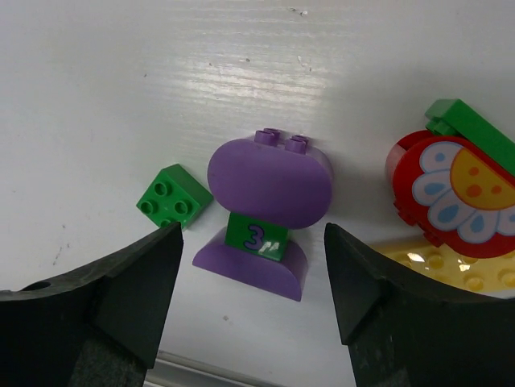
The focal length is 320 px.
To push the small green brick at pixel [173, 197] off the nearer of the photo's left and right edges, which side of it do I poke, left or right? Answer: right
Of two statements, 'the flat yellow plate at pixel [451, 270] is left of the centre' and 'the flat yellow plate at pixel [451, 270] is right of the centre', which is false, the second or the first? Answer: the first
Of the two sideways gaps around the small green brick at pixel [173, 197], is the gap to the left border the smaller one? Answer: yes
